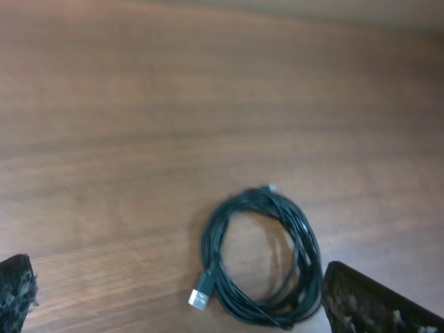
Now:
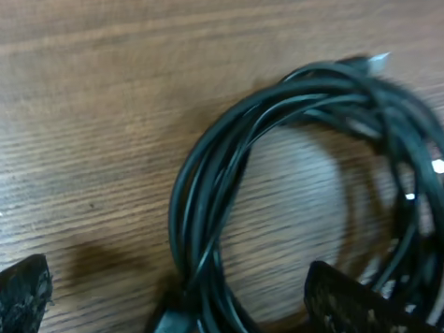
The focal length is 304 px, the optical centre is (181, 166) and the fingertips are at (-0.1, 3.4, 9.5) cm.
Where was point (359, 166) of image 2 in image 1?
[275, 231]
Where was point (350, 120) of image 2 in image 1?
[268, 210]
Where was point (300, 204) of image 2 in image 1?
[252, 245]
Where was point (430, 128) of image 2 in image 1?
[297, 213]
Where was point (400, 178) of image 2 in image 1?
[291, 233]
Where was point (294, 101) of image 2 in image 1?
[244, 201]
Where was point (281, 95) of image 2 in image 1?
[239, 199]
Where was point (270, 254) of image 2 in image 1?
[242, 267]
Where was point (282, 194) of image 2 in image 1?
[244, 241]
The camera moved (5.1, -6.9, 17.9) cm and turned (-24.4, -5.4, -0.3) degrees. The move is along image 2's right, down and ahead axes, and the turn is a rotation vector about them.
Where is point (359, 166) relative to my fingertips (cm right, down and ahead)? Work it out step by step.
Same point in image 1: (275, 231)
Lens distortion: small
Corrected for the turn = (275, 231) rotated by (24.4, 5.4, 0.3) degrees = (308, 100)
Disparity in y = 100 - 166 = -66 px
Pixels from centre = 100 - 166 = -66 px
Depth = (focal length * move down - pixels from centre * move ahead) / disparity = (304 * (-6.9) - (-66) * 17.9) / (-66) = (-2097.6 - (-1181.4)) / (-66) = -916.2 / (-66) = 13.9 cm
Right of the camera = (x - centre x) * depth / focal length = (359 - 181) * 13.9 / 304 = 8.1 cm
Down from the camera = (y - centre y) * depth / focal length = (166 - 166) * 13.9 / 304 = 0.0 cm
From the fingertips = (right, down, depth) - fingertips = (8.1, 0.0, 13.9) - (-0.1, 3.4, 9.5) = (8.2, -3.4, 4.4) cm
Would the fingertips close on that exact spot? no
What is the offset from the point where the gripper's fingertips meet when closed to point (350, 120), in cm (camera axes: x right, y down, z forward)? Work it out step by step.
Same point in image 1: (268, 210)
Lens distortion: small
Corrected for the turn = (268, 210) rotated by (24.4, 5.4, 0.3) degrees = (304, 78)
Disparity in x = 304 - 350 = -46 px
Pixels from centre = 304 - 181 = 123 px
Depth = (focal length * move right - pixels from centre * move ahead) / disparity = (304 * 5.1 - 123 * 17.9) / (-46) = (1550.4 - 2201.7) / (-46) = -651.3 / (-46) = 14.2 cm
Right of the camera = (x - centre x) * depth / focal length = (350 - 181) * 14.2 / 304 = 7.9 cm
Down from the camera = (y - centre y) * depth / focal length = (120 - 166) * 14.2 / 304 = -2.1 cm
From the fingertips = (right, down, depth) - fingertips = (7.9, -2.1, 14.2) - (-0.1, 3.4, 9.5) = (8.0, -5.5, 4.7) cm
Would the fingertips close on that exact spot? no
